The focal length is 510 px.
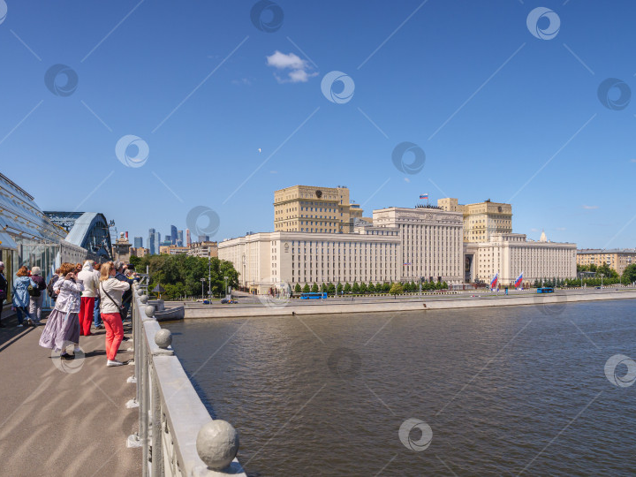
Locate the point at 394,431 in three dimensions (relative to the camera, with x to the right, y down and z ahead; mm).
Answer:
(2192, 5536, 14480)

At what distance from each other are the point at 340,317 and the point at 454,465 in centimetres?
3782

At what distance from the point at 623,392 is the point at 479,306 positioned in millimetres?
43185

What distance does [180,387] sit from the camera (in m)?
3.16

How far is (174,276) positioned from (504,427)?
63.7 meters

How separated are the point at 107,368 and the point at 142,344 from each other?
2.14 metres

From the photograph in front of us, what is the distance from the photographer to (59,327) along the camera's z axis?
25.8 ft

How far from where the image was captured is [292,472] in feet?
40.0

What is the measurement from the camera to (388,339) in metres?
32.6

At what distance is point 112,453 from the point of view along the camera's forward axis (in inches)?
179

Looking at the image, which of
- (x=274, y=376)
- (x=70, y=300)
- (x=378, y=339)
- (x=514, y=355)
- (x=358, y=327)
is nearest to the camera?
(x=70, y=300)

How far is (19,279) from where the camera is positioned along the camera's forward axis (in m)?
10.7

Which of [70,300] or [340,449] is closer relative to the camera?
[70,300]

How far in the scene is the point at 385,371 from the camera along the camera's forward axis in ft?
73.1

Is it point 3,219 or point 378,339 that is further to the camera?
point 378,339

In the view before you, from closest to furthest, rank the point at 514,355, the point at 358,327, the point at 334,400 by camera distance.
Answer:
the point at 334,400
the point at 514,355
the point at 358,327

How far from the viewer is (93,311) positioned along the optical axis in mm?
10644

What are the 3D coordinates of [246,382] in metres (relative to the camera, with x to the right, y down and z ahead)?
(-2.88, 5.80, 20.35)

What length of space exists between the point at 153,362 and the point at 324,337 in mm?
30342

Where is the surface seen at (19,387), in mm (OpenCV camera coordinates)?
(-3576, 1788, 6118)

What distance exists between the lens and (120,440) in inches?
190

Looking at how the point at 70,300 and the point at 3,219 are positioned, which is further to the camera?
the point at 3,219

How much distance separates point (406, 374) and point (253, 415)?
814 centimetres
